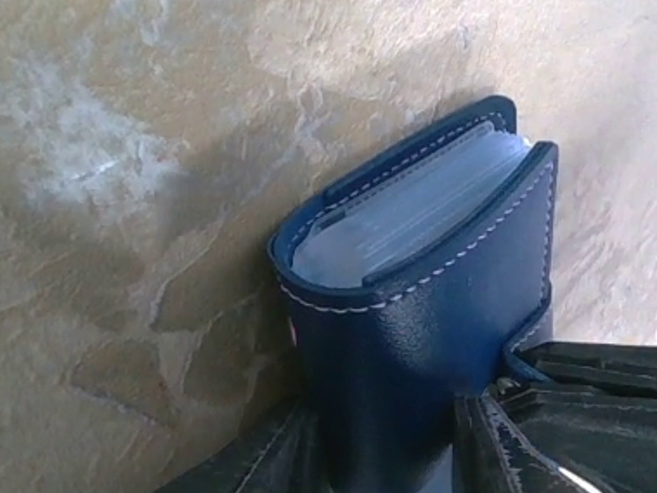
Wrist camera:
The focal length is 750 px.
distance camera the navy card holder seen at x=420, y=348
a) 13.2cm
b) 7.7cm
a
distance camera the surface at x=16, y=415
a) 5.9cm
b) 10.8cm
b
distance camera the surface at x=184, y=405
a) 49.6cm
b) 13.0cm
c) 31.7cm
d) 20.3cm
b
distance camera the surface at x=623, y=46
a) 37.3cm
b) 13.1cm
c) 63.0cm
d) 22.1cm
d
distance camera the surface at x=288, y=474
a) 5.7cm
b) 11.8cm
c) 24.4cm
b
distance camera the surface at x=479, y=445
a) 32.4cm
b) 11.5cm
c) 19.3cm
b
